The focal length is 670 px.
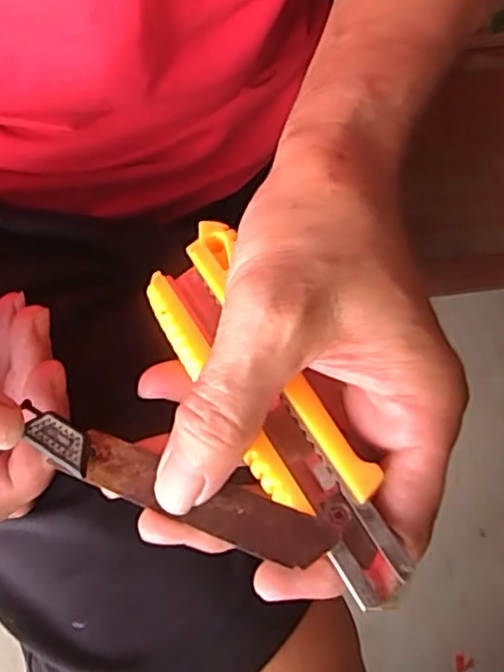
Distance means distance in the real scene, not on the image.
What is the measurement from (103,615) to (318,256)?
0.146 metres

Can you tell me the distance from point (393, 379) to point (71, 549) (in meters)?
0.138

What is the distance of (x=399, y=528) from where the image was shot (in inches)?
7.90

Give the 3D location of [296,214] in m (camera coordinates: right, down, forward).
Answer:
(0.013, -0.036, 0.198)

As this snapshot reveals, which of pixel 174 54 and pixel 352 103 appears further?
pixel 174 54

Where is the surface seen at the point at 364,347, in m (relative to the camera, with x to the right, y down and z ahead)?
(0.034, 0.004, 0.202)

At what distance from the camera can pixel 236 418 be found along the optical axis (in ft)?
0.638

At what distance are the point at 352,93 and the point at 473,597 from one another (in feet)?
2.590

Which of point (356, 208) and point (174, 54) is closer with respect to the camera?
point (356, 208)

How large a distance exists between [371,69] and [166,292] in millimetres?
106

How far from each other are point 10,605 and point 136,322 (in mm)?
139

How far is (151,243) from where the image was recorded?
1.179 feet

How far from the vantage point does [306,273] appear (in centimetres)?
19.4

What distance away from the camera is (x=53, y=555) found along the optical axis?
255mm

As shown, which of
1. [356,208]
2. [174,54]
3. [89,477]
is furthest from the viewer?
[174,54]

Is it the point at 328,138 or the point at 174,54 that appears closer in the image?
the point at 328,138

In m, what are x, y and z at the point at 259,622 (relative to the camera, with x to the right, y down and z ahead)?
(0.002, 0.095, 0.224)

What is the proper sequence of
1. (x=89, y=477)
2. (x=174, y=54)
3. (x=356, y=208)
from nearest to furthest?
(x=356, y=208) → (x=89, y=477) → (x=174, y=54)

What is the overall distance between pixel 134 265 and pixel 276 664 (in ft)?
0.677

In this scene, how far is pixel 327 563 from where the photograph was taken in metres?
0.197

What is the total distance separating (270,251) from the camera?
0.639ft

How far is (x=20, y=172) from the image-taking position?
0.354m

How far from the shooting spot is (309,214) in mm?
198
